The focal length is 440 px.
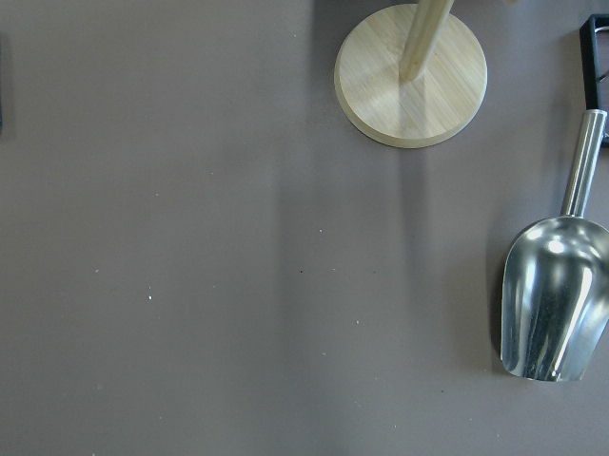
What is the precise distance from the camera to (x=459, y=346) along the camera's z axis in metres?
0.40

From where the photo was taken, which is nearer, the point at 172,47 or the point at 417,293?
the point at 417,293

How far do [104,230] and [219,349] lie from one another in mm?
167

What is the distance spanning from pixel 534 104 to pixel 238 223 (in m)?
0.32

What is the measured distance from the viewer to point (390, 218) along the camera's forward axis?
426 mm

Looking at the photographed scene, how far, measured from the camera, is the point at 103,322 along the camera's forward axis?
0.43 m

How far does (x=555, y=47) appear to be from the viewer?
441 millimetres

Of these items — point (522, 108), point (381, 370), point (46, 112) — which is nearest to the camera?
point (381, 370)

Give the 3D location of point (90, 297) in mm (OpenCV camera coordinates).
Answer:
(-211, 70, 433)

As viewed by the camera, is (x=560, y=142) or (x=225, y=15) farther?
(x=225, y=15)

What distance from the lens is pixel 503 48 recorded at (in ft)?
1.46

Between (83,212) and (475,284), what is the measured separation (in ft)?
1.29

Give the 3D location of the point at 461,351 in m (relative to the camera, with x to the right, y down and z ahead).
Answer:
(0.143, 0.115, 0.403)

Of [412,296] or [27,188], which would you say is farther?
[27,188]

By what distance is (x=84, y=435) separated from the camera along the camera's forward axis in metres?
0.41

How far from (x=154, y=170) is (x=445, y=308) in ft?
1.04

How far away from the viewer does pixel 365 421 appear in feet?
1.31

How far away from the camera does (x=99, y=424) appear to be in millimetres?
414

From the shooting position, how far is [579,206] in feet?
1.21

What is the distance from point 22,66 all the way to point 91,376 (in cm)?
33.9

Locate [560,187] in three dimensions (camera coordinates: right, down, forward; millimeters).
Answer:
(244, -37, 420)

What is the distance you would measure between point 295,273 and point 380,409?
14.6 cm

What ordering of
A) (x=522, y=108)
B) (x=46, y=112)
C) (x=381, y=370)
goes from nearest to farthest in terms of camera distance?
(x=381, y=370)
(x=522, y=108)
(x=46, y=112)
